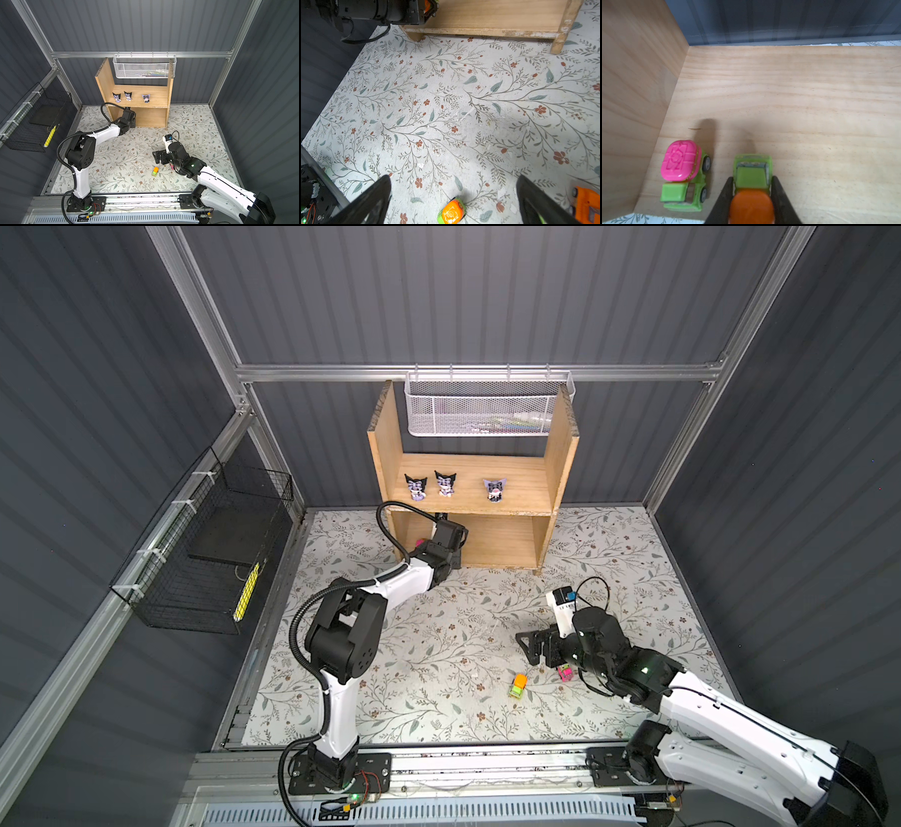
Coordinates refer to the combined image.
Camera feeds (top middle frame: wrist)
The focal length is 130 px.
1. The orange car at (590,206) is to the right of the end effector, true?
Yes
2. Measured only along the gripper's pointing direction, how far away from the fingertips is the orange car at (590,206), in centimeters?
2.1 centimeters
